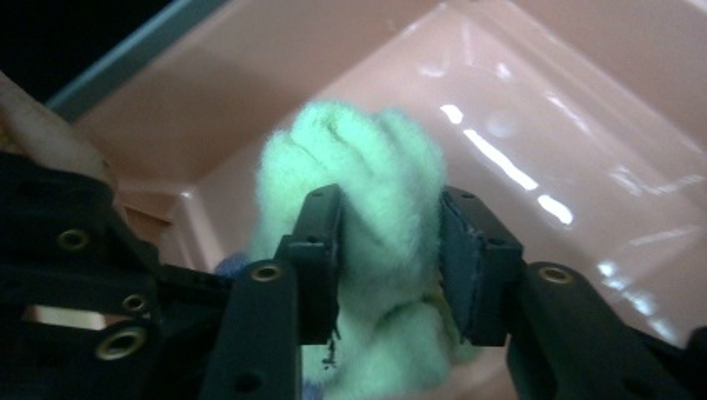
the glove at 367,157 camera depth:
10.4cm
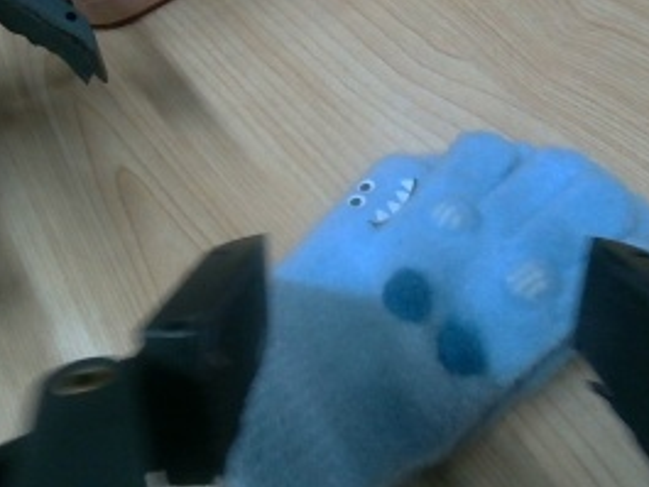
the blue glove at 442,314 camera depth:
13.3cm
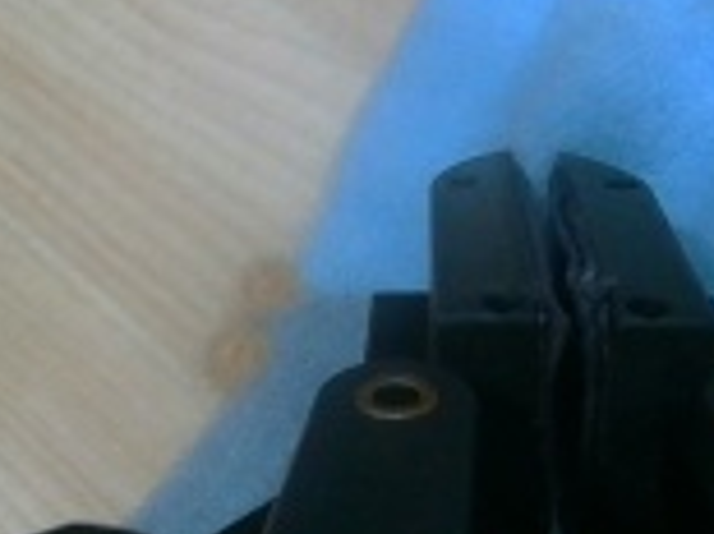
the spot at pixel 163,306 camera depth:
20.9cm
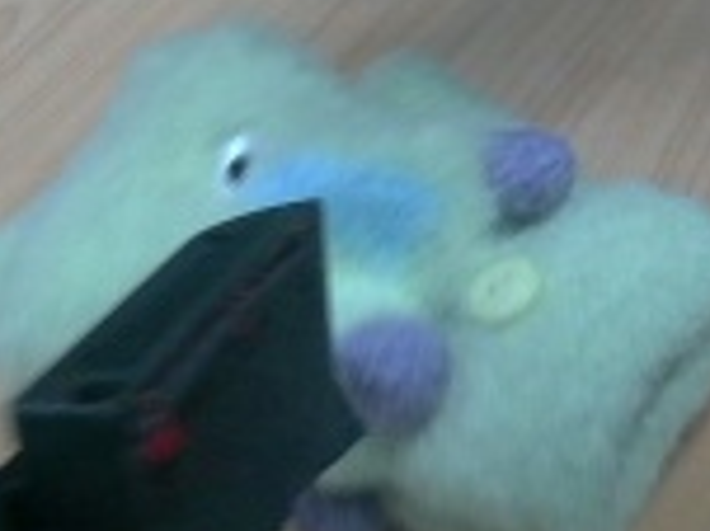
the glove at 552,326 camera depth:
14.1cm
